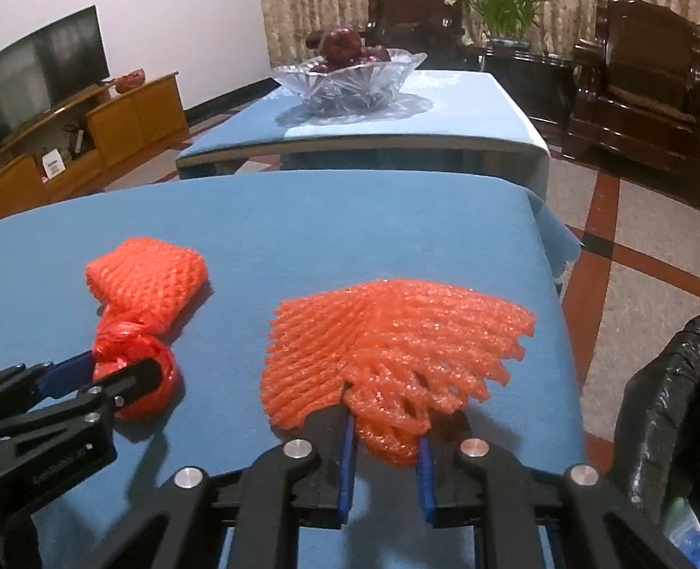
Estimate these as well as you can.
Between the point at column 232, row 334 and the point at column 266, row 138, the one that lies farther from the camera is the point at column 266, row 138.
The distance from the camera to the point at column 249, row 10 comes out to 112 inches.
The distance from the point at column 266, row 138 to the point at column 232, row 334 is 15 inches.
The camera depth at the point at column 413, row 141 is 17 inches.
distance from the point at column 310, row 215 to the point at column 249, row 10 is roughly 153 inches
From where the picture was taken, the point at column 199, row 78 is about 111 inches away.
Measured from the camera, the farther of the point at column 658, row 103 and the point at column 310, row 215 is the point at column 658, row 103.
